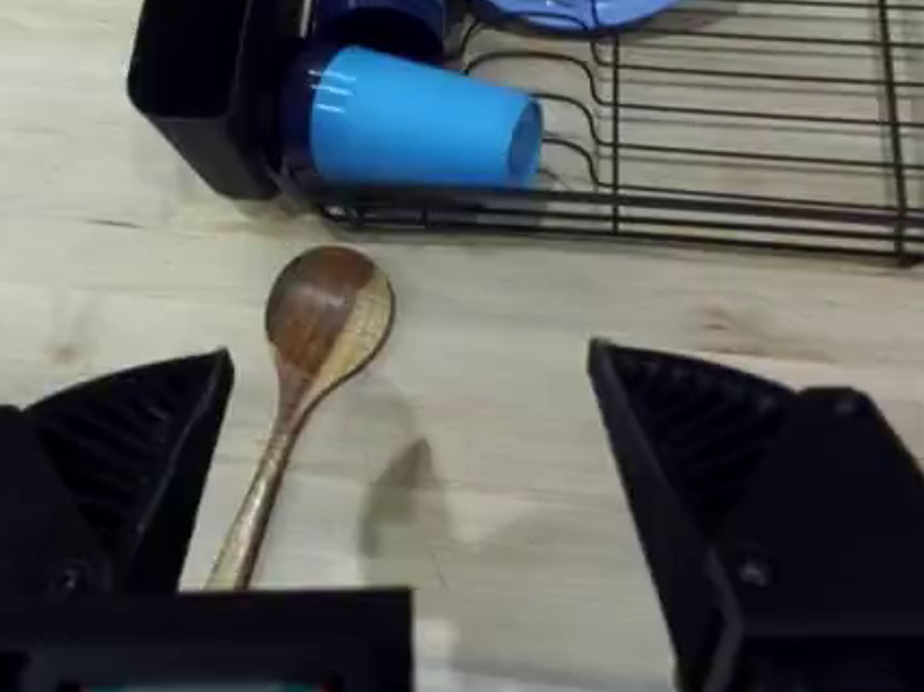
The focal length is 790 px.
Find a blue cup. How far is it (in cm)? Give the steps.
Position in the image: (393, 122)
Endpoints: (282, 112), (540, 122)
Size in the image = √((540 - 282)² + (122 - 112)²) = 258 px
True size ≈ 12.9 cm
Depth = focal length · true size / size in the image = 790 · 12.9 / 258 = 39.5 cm
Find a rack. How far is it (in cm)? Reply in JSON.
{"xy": [816, 118], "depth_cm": 47.7}
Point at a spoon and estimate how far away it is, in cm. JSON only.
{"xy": [330, 306], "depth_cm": 44.5}
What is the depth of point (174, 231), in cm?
48.5
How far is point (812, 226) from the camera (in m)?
0.459
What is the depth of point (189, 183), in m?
0.495
